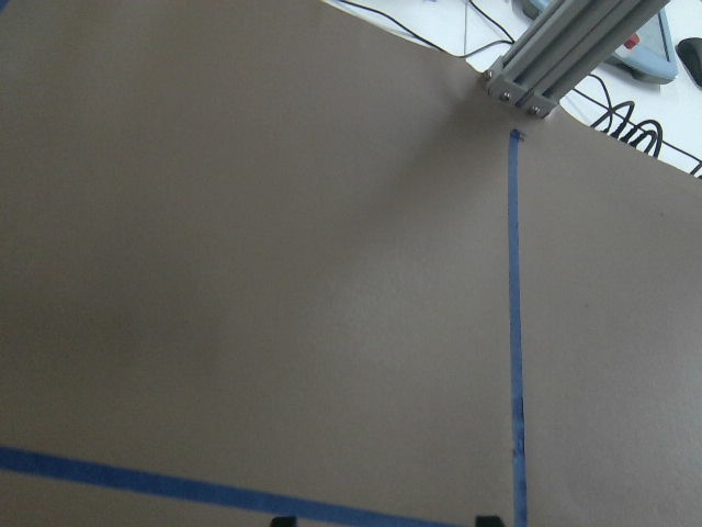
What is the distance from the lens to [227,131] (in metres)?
0.349

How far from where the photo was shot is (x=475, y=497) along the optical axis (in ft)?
1.022

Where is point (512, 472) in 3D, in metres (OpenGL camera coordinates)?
(0.104, -0.133, -0.329)

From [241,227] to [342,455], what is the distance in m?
0.151

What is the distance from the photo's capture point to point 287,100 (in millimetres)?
381

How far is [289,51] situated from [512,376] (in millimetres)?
299

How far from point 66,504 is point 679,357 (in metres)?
0.463

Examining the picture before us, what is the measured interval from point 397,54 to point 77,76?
10.23 inches

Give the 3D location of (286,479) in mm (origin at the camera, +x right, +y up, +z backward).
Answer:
(-35, -114, -274)

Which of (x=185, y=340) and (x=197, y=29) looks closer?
(x=185, y=340)

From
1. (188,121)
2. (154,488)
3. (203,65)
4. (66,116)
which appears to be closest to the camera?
(154,488)

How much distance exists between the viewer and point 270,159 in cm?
35.3

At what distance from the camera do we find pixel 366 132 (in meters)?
0.400

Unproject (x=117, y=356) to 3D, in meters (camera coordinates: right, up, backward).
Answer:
(-0.122, -0.047, -0.266)

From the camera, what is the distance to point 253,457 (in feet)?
0.894

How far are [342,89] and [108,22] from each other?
172mm

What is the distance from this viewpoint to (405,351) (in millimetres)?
333

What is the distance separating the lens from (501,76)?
45.8 cm

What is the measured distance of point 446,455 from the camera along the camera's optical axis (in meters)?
0.315

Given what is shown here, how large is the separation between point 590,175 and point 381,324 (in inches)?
11.54

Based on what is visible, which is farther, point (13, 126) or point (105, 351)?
point (13, 126)

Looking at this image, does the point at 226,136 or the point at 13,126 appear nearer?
the point at 13,126

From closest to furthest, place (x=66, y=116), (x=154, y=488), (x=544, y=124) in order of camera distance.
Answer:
(x=154, y=488)
(x=66, y=116)
(x=544, y=124)
